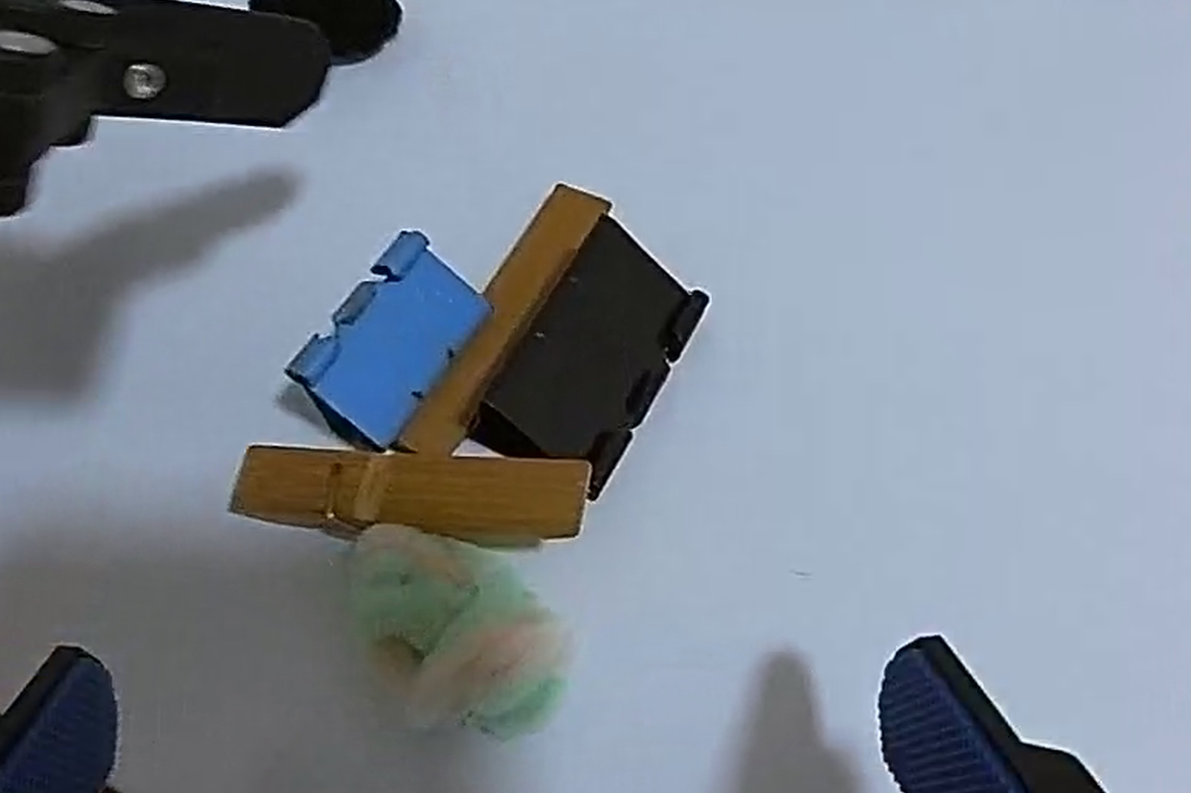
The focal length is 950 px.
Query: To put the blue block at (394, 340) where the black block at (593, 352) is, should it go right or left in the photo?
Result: Right
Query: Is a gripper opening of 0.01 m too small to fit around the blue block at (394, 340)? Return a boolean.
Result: True
